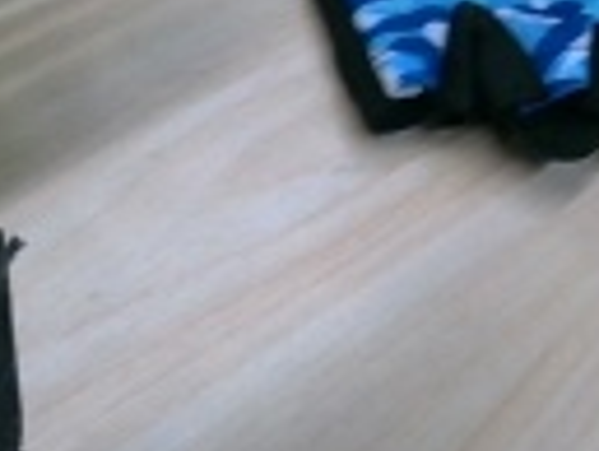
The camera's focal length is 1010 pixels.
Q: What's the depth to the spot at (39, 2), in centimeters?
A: roughly 15.9cm
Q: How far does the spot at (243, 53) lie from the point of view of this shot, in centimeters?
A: roughly 16.4cm
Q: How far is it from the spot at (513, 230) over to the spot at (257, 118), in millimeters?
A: roughly 44mm
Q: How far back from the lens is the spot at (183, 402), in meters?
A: roughly 0.130m
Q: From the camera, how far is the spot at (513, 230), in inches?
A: roughly 6.2in
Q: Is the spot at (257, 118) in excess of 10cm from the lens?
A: yep
